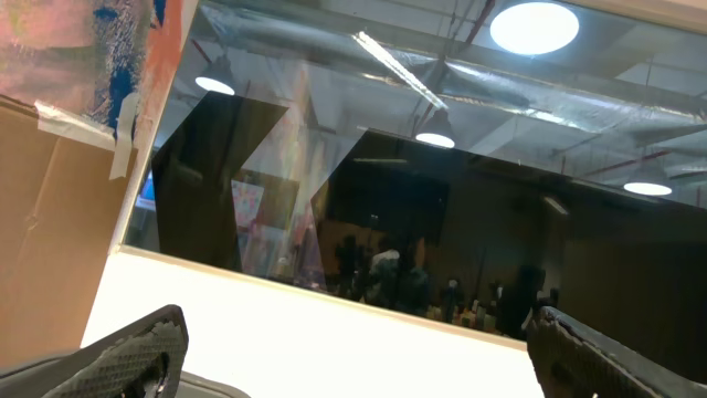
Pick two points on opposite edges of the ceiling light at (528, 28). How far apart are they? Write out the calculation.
True size ~ 23.2 cm
Edge pixels: (491, 28), (578, 28)
Size in pixels = 578 - 491 = 87 px
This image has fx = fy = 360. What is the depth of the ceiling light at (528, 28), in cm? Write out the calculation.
Distance = focal length * true size / size in pixels = 360 * 23.2 / 87 = 96.0 cm
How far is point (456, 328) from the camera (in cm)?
84.0
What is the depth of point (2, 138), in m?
0.53
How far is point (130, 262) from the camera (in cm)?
82.9
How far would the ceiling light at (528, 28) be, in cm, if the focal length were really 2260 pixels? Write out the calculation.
Distance = focal length * true size / size in pixels = 2260 * 23.2 / 87 = 602.7 cm
